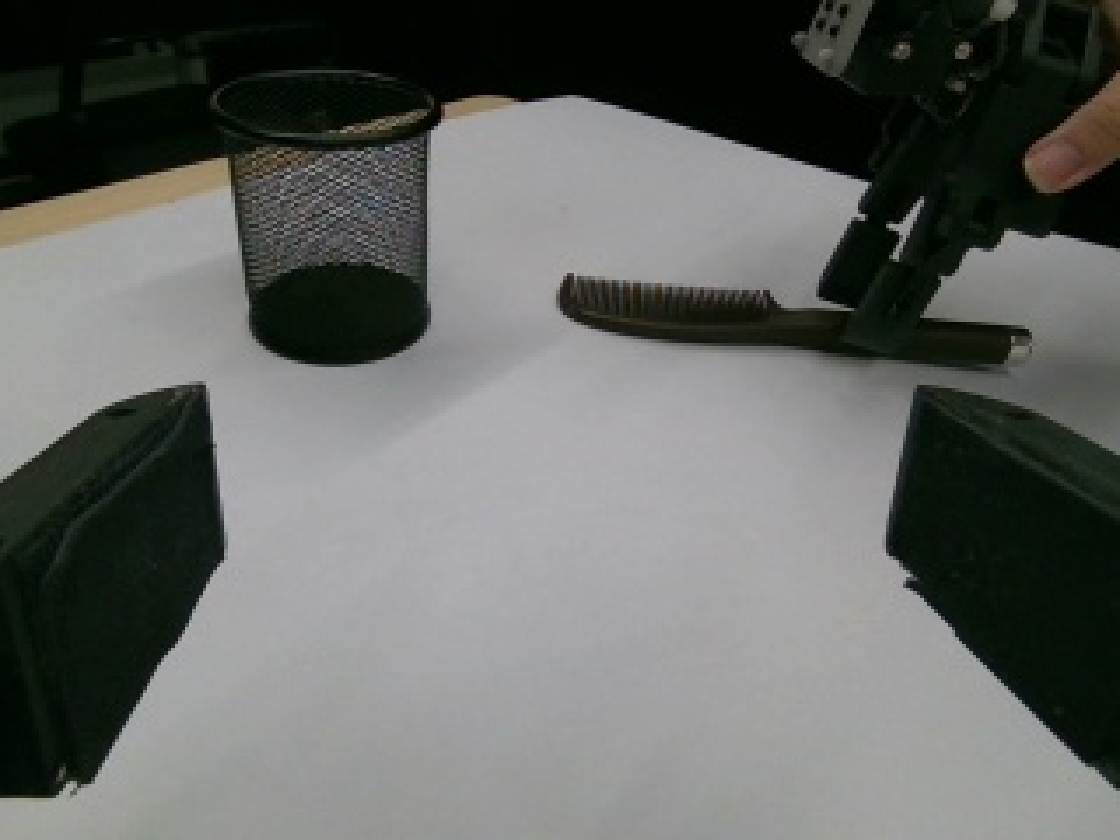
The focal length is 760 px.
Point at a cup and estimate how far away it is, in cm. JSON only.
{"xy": [309, 253], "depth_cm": 29.6}
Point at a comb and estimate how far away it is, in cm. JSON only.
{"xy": [649, 309], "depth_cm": 37.3}
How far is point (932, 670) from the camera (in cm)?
22.5
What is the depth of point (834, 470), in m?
0.30
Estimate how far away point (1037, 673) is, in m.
0.08
